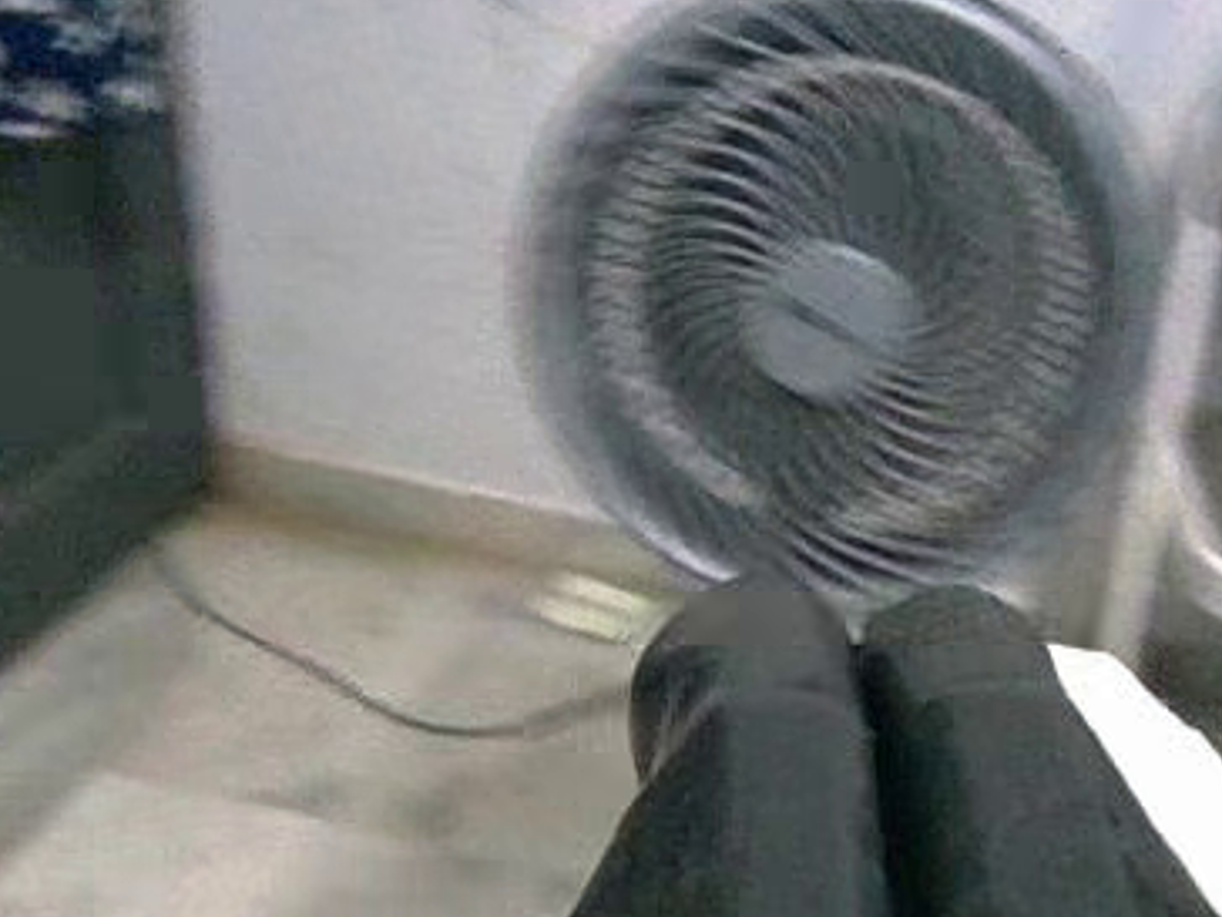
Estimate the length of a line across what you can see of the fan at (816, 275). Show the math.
Real size ~ 24.4 cm
Opposite edges: (531, 230), (1147, 328)
Size in the image = sqrt((1147 - 531)**2 + (328 - 230)**2) = 624 px
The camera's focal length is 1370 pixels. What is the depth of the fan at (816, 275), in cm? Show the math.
Distance from the camera = focal length * real size / size in the image = 1370 * 24.4 / 624 = 53.6 cm
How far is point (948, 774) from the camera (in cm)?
7.0
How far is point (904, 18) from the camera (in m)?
0.503
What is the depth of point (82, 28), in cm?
106.9
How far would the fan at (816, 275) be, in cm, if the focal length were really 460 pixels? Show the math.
Distance from the camera = focal length * real size / size in the image = 460 * 24.4 / 624 = 18.0 cm
